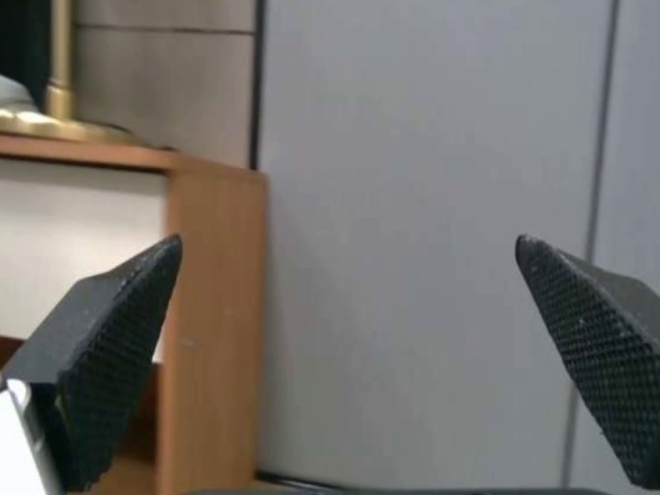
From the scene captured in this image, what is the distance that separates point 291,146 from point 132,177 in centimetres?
30.7

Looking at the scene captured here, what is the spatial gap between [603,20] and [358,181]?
0.35 m

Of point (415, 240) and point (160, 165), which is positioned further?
point (415, 240)

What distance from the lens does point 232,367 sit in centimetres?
54.9

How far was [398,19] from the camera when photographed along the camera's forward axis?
0.54 meters

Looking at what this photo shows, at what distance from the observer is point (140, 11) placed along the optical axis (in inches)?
25.04

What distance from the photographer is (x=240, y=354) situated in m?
0.57

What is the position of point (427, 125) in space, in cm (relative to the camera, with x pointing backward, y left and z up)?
(-55.1, -14.0, 13.2)

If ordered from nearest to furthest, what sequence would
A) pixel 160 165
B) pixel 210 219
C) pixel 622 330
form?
pixel 622 330
pixel 160 165
pixel 210 219

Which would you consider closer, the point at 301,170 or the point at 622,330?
the point at 622,330

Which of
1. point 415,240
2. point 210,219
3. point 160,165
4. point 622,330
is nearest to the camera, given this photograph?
point 622,330

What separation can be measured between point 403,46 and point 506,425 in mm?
449

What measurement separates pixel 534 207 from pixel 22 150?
0.60 meters

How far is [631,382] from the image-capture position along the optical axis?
0.269 feet

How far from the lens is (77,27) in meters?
0.66

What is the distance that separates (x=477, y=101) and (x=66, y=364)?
556 millimetres

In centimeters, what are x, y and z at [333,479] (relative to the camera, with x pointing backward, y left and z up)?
(-65.3, -0.6, -29.8)

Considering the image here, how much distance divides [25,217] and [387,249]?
44.6 cm

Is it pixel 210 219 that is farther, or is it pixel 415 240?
pixel 415 240

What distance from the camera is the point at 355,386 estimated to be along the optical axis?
62.3 centimetres

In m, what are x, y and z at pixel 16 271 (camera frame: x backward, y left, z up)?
(-0.355, 0.304, -0.018)

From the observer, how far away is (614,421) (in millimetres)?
87

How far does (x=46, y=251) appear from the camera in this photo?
0.34m
